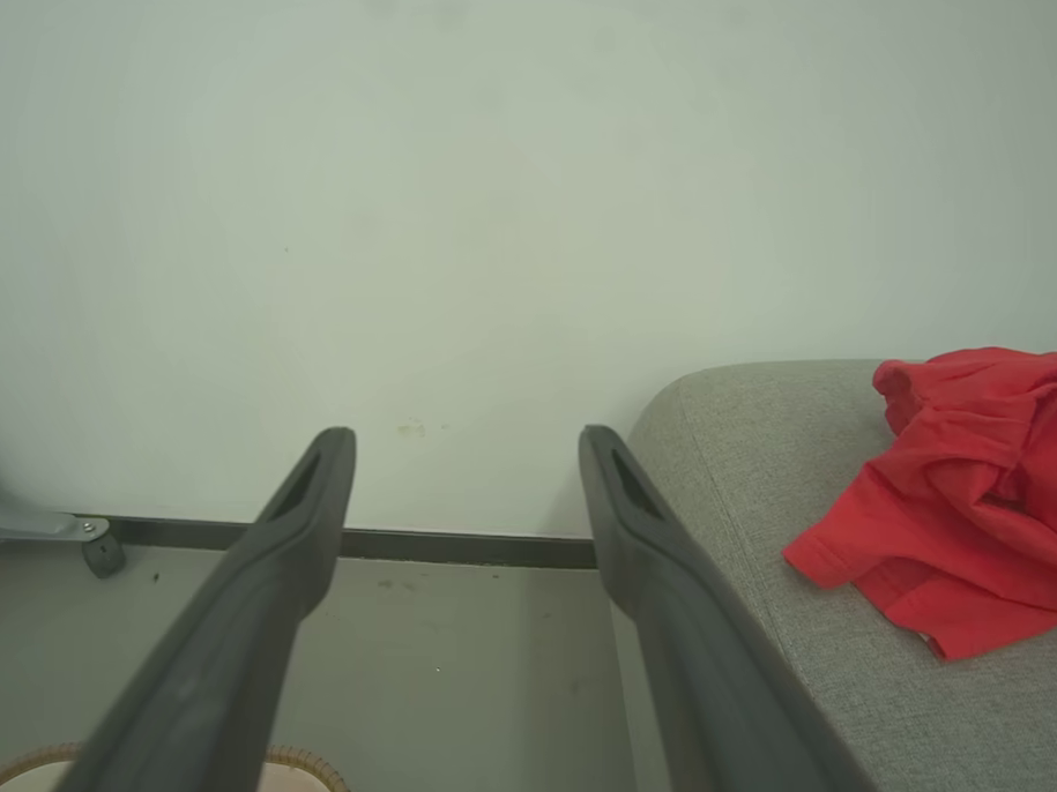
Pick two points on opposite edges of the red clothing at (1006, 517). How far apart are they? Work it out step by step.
True size: about 12.9 cm
Opposite edges: (1004, 644), (1010, 351)
Apparent size = sqrt((1010 - 1004)^2 + (644 - 351)^2) = 293 px
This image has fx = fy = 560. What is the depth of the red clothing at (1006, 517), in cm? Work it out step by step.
Depth = focal length * true size / apparent size = 560 * 12.9 / 293 = 24.7 cm
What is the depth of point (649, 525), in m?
0.09
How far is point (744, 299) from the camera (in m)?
0.54
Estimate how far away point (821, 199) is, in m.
0.48
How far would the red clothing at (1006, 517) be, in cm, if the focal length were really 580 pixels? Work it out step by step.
Depth = focal length * true size / apparent size = 580 * 12.9 / 293 = 25.5 cm
